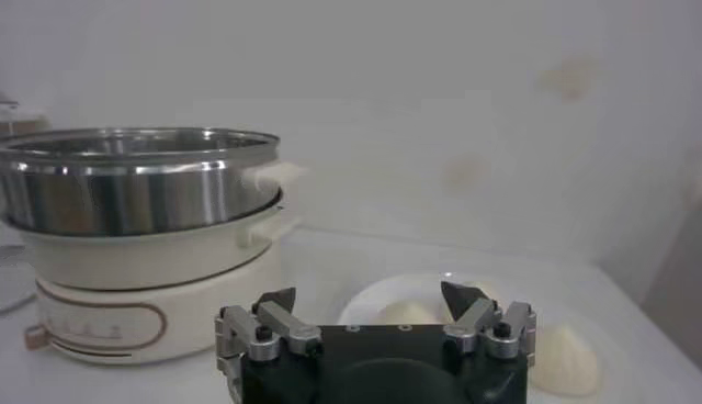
- The point at (32, 324) or the point at (295, 271): which one is farther away from the camera?
= point at (295, 271)
- Where along the depth axis is the point at (32, 53), counting from the camera (centimeters)? A rough figure will do.
= 80
- How far from the point at (114, 167) is the point at (295, 271) (centimeters)? A rough figure will do.
= 33
- which of the point at (293, 344) and the point at (114, 167) does the camera see from farther away
= point at (114, 167)
- Let me check the distance from the point at (414, 273) to the point at (32, 324). (Unit: centimeters) A rough figure will do.
= 52
